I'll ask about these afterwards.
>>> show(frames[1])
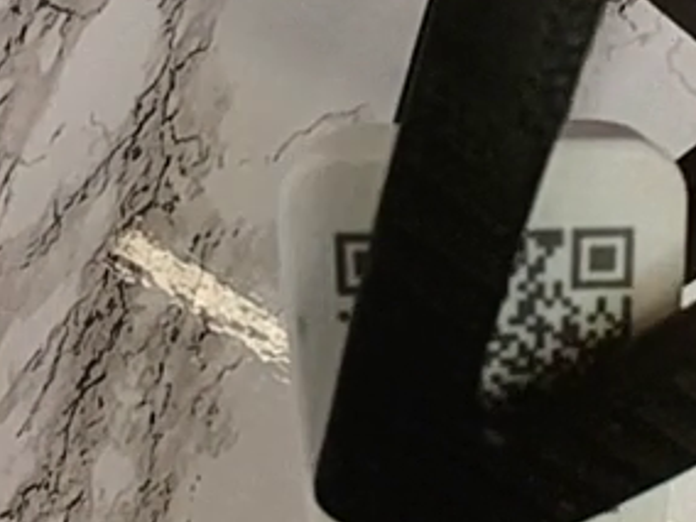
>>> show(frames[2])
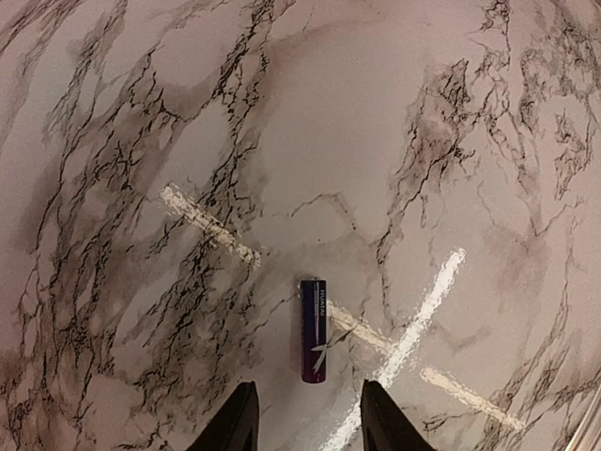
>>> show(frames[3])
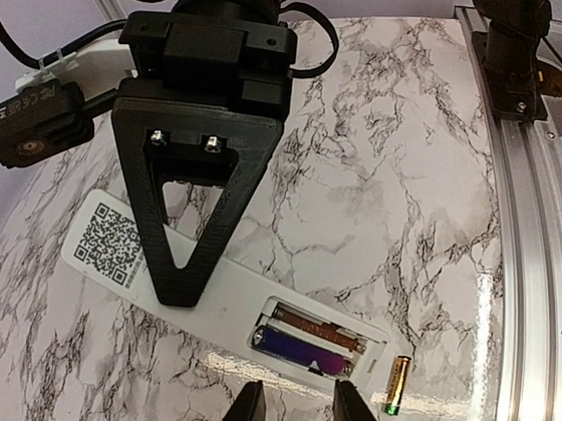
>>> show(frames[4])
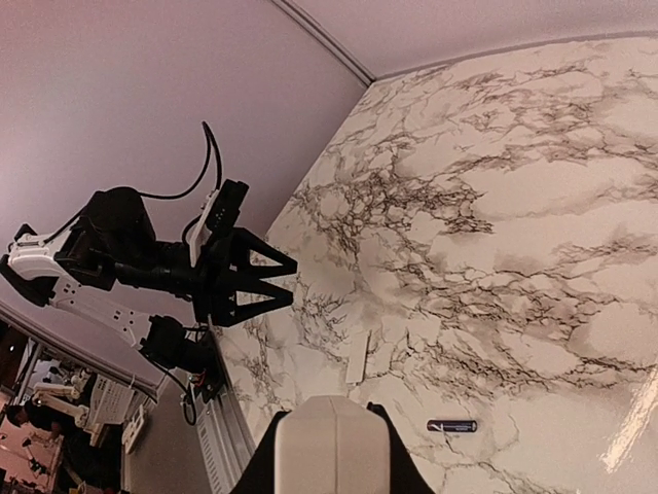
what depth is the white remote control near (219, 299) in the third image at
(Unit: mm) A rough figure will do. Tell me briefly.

Depth: 131 millimeters.

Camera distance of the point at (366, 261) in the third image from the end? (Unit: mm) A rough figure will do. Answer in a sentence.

It's 136 millimeters away.

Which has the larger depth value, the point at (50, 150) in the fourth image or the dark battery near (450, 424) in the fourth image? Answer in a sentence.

The point at (50, 150) in the fourth image sits farther back.

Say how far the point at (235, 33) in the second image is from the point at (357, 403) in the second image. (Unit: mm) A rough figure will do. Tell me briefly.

approx 195 millimeters

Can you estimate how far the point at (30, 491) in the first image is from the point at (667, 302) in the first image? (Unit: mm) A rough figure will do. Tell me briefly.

Somewhere around 163 millimeters.

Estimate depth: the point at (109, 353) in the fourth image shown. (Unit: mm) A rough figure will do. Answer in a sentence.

The depth is 781 millimeters.

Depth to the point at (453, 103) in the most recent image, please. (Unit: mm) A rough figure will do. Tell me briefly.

Maybe 504 millimeters.

